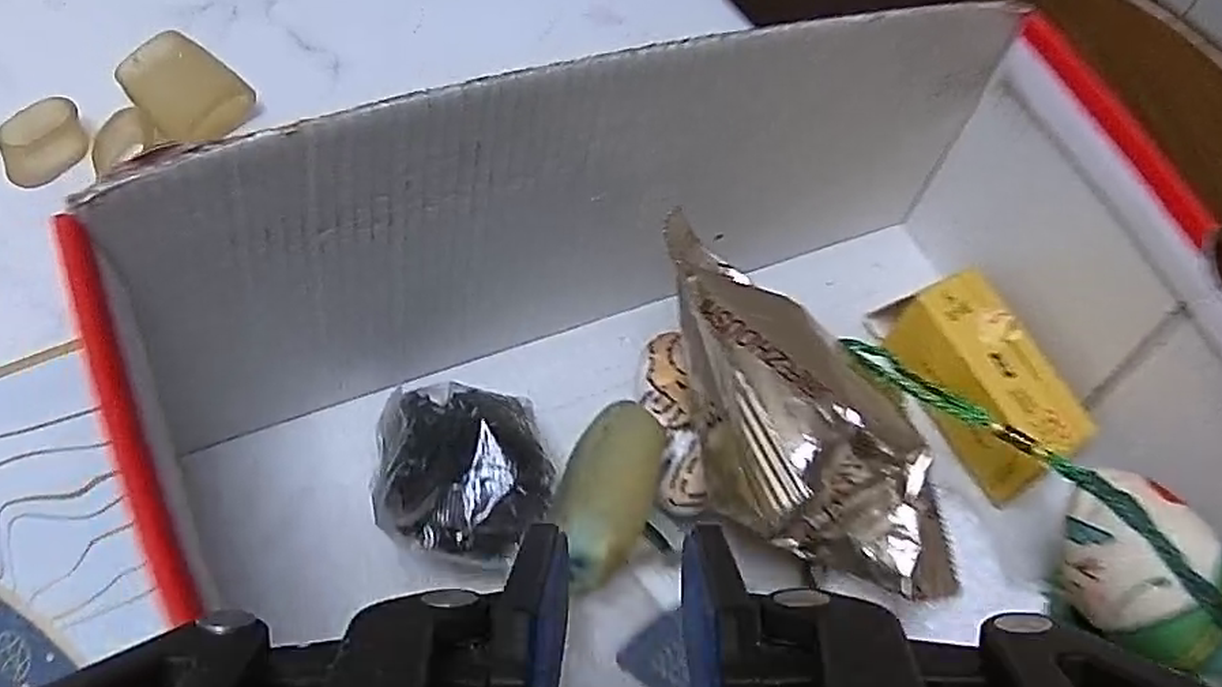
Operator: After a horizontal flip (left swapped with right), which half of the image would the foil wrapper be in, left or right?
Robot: left
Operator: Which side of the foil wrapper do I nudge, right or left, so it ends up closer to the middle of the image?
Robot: right
